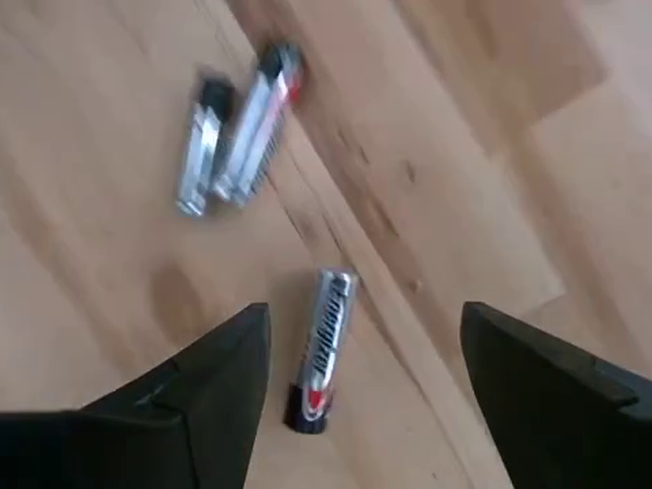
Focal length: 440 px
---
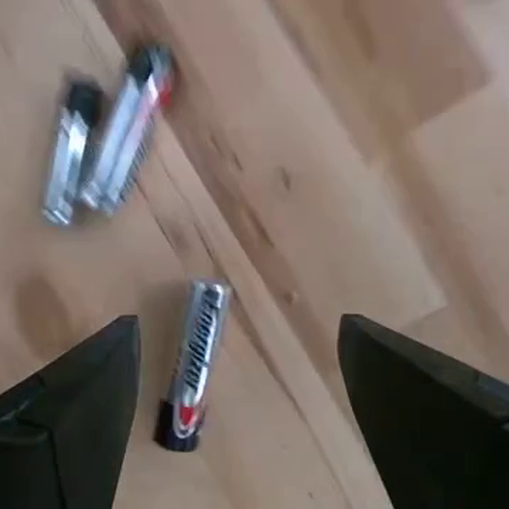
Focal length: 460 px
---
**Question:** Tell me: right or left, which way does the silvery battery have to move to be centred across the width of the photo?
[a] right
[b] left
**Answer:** [a] right

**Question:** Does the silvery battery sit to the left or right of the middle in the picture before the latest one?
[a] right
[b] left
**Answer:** [b] left

